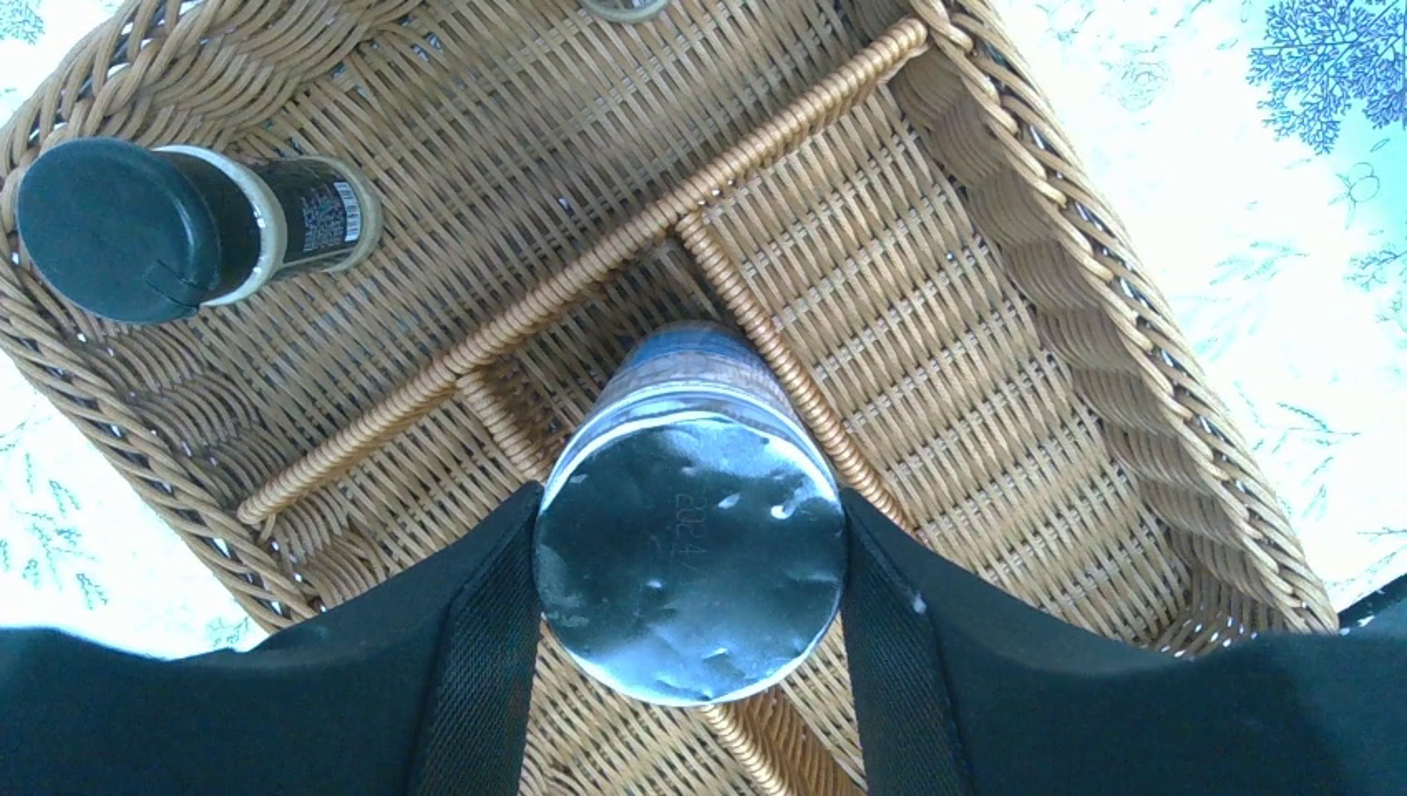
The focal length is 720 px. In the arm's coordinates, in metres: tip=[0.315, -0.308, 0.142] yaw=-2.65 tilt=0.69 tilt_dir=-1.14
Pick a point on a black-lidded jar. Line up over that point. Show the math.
Black-lidded jar: at (168, 228)
Where the gripper would land: (696, 495)
Gap right in the image ~ -0.116 m
Gap up in the image ~ 0.056 m
Image right, in the arm's axes = (cos(yaw), sin(yaw)) = (cos(-2.65), sin(-2.65)) = (-0.882, -0.472)
Image up, in the arm's axes = (-sin(yaw), cos(yaw)) = (0.472, -0.882)
Move = gap right * image right + gap up * image up = -0.116 * (-0.882, -0.472) + 0.056 * (0.472, -0.882) = (0.129, 0.005) m
Target = tip + move = (0.315, -0.308) + (0.129, 0.005) = (0.444, -0.303) m
Distance to move = sqrt(0.129**2 + 0.005**2) = 0.129 m
Lined up before the move (within 0.02 m)? 0.129 >= 0.02, so no
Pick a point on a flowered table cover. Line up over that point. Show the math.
Flowered table cover: at (1228, 100)
Where the gripper would land: (696, 495)
Gap right in the image ~ 0.203 m
Gap up in the image ~ 0.109 m
Image right, in the arm's axes = (cos(yaw), sin(yaw)) = (cos(-2.65), sin(-2.65)) = (-0.882, -0.472)
Image up, in the arm's axes = (-sin(yaw), cos(yaw)) = (0.472, -0.882)
Move = gap right * image right + gap up * image up = 0.203 * (-0.882, -0.472) + 0.109 * (0.472, -0.882) = (-0.128, -0.192) m
Target = tip + move = (0.315, -0.308) + (-0.128, -0.192) = (0.187, -0.500) m
Distance to move = sqrt((-0.128)**2 + (-0.192)**2) = 0.231 m
Lined up before the move (within 0.02 m)? 0.231 >= 0.02, so no
